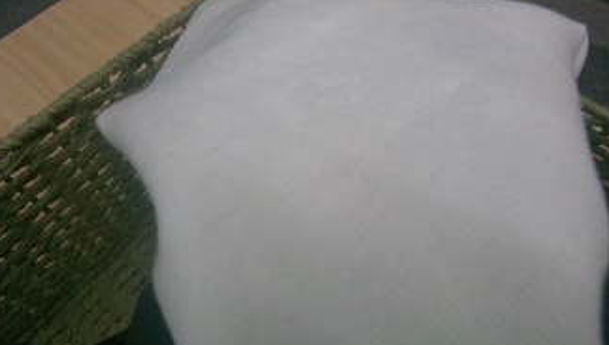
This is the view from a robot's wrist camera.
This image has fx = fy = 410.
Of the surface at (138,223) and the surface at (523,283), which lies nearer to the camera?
The surface at (523,283), it seems.
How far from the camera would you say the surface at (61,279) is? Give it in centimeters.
23.7 centimetres.
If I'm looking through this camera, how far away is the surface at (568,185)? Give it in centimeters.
The surface at (568,185) sits about 6.0 centimetres away.
